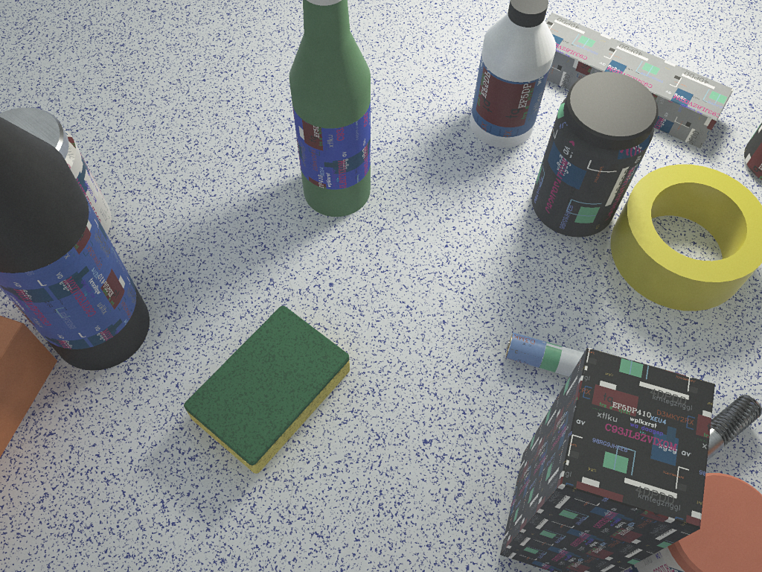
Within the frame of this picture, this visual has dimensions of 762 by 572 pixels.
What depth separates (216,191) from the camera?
0.667 meters

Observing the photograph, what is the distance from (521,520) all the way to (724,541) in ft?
0.372

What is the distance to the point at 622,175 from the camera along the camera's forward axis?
1.874 feet

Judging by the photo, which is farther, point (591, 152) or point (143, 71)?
point (143, 71)

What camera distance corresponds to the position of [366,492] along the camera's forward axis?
0.538 metres

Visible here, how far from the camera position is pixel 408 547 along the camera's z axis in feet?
1.707

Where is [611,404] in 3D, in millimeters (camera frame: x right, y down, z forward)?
(115, 59, 374)

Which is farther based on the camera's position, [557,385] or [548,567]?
[557,385]

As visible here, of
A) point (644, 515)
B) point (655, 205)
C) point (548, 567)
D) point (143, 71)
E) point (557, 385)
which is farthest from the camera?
point (143, 71)

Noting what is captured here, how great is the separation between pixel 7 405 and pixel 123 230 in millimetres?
178

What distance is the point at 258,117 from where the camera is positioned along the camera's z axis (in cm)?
71.0

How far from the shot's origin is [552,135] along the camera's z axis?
58.5 centimetres

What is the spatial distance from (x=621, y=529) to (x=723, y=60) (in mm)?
558

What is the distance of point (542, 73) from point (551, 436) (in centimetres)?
32.9

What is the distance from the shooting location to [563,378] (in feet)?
1.915

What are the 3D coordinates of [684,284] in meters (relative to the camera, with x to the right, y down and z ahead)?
(0.236, -0.001, 0.582)

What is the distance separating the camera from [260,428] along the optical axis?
1.744 feet
